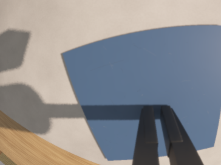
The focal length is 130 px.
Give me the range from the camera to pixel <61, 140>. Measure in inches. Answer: 5.0 in
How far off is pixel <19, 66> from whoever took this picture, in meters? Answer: 0.106 m
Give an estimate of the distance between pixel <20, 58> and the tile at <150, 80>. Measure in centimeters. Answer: 11.1 cm
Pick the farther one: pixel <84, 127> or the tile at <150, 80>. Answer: pixel <84, 127>
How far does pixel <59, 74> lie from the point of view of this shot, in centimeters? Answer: 9.8 cm
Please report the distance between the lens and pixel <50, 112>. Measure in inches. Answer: 4.5 in
